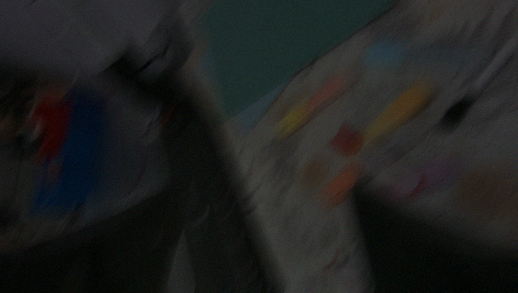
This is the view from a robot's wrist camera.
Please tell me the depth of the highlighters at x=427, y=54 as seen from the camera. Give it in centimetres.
28.7 centimeters
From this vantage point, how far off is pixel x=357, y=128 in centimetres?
33.3 centimeters
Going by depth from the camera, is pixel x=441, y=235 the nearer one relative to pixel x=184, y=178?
Yes
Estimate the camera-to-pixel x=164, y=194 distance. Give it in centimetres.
12.4 centimeters
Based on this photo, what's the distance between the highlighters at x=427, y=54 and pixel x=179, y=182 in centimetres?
42.7 centimeters
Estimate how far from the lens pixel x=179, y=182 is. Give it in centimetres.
53.2 centimeters
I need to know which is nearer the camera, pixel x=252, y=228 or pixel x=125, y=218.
Pixel x=125, y=218
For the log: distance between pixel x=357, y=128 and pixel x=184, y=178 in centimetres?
32.2 centimeters
